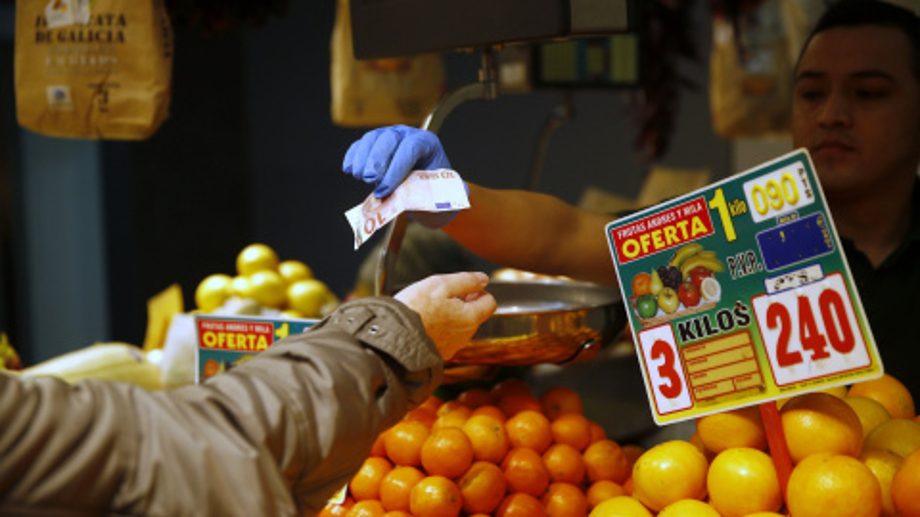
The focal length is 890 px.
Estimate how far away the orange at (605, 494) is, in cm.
154.1
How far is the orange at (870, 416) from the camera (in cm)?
139.3
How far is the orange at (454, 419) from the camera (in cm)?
166.3
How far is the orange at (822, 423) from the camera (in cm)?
123.5
